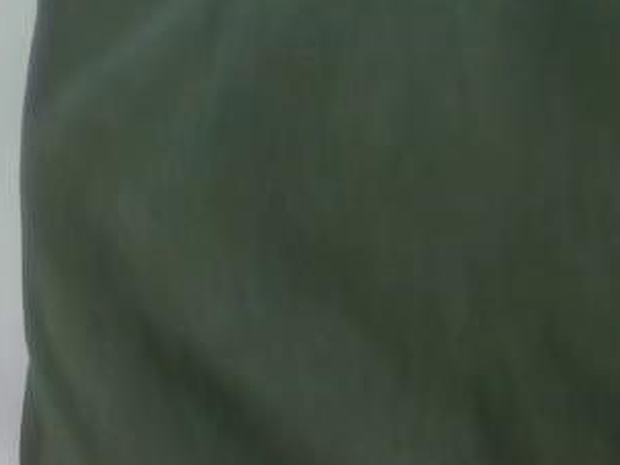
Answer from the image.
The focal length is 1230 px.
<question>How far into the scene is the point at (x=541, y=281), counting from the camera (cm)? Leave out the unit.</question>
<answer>25.2</answer>
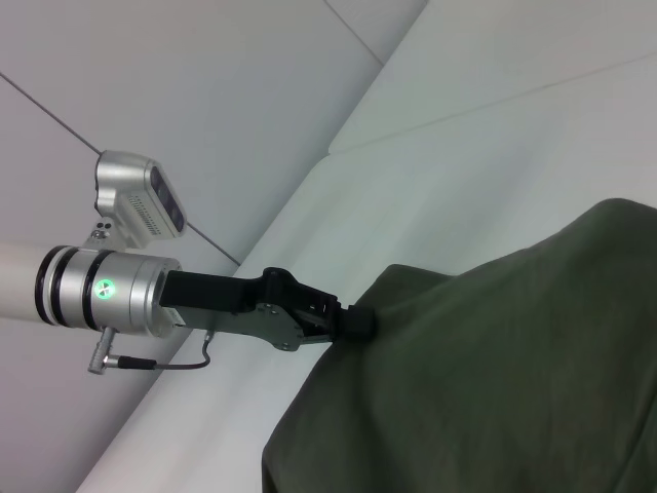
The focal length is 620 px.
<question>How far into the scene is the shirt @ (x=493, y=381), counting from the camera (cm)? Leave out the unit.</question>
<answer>33.5</answer>
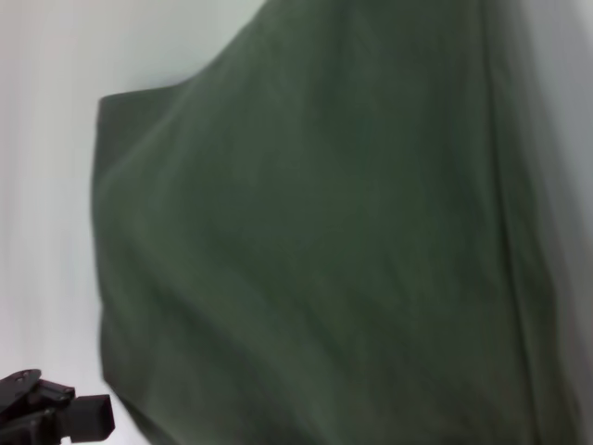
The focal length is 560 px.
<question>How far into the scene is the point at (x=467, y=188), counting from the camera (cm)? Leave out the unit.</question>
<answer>19.7</answer>
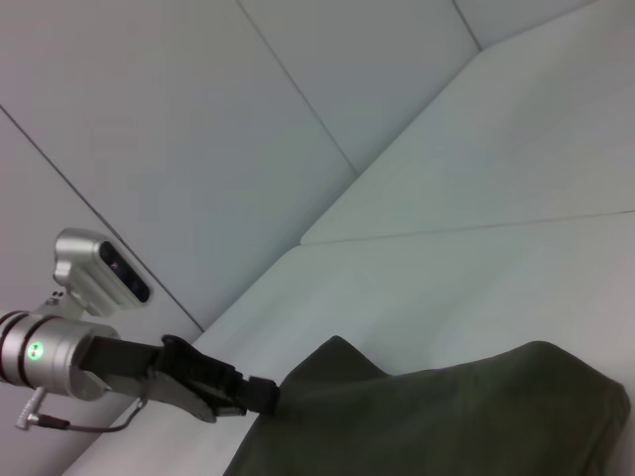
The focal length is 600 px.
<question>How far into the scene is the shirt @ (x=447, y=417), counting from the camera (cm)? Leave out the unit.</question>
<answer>40.7</answer>
